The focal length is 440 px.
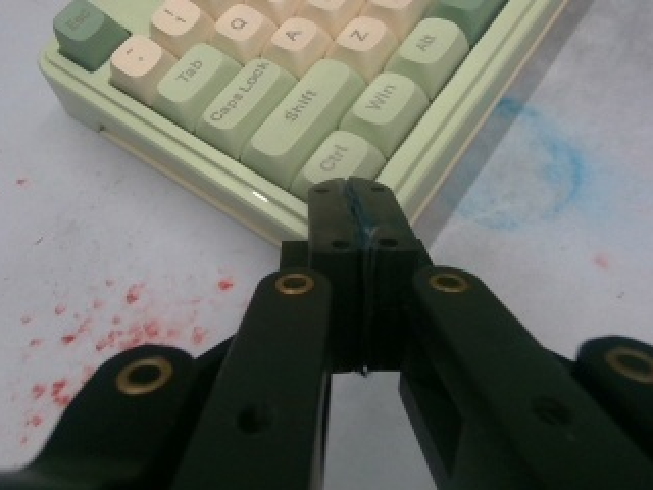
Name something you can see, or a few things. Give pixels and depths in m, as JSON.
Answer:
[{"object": "Ctrl key", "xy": [335, 166], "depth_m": 0.119}]

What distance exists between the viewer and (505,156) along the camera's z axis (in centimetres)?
14.4

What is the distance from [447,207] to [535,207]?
26mm

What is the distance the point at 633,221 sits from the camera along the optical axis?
0.424 feet

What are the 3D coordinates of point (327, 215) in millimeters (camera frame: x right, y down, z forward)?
(0, -6, 94)

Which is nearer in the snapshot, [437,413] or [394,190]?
[437,413]

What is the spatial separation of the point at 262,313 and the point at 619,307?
0.104 m

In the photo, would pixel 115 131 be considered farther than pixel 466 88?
Yes

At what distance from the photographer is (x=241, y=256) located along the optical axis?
0.476ft

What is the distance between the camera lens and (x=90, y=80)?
0.148 meters

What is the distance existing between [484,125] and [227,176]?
0.087 metres

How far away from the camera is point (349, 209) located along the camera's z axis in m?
0.097

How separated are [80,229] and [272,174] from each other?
8.3cm

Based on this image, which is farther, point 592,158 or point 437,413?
point 592,158

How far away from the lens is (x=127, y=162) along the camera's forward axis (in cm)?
16.9

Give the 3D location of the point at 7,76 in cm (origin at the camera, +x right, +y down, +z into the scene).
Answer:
(-14.6, -7.7, 20.0)

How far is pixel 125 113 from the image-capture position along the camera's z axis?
14.3 cm

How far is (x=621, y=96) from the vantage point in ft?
0.476
